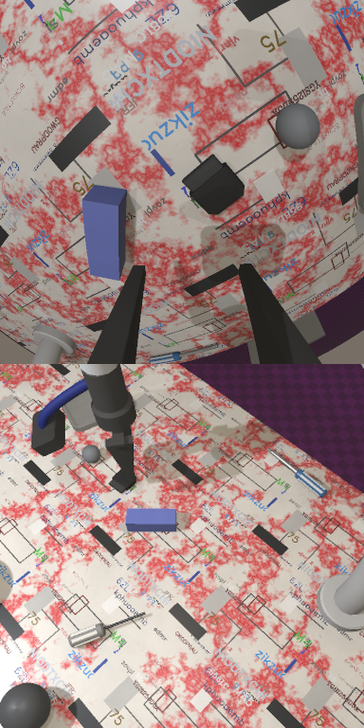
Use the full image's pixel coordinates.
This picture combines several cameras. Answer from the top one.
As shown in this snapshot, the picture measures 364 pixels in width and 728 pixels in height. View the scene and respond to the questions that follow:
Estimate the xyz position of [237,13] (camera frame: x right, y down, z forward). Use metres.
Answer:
(0.042, -0.127, 0.130)

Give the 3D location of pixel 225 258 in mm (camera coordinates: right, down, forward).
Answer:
(45, 79, 217)

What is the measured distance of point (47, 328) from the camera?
0.294 meters

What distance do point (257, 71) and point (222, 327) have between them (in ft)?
1.071

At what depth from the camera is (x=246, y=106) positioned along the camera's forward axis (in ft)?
0.522

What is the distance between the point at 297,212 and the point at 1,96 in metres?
0.310

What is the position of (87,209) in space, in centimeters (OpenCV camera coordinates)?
(-7.4, 2.1, 16.1)

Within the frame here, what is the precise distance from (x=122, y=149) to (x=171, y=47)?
88 mm

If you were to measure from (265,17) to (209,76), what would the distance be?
7.0 cm

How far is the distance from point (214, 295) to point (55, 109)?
26.0 cm

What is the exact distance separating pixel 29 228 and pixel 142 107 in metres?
0.188

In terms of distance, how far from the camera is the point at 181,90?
15.5 centimetres

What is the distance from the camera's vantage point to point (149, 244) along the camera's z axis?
0.210 metres

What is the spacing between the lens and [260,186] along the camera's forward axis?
0.609 feet

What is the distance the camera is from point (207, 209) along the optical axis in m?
0.182

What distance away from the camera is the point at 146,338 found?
0.290m

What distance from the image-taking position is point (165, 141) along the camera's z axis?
17.0cm

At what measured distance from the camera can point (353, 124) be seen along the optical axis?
0.528 ft
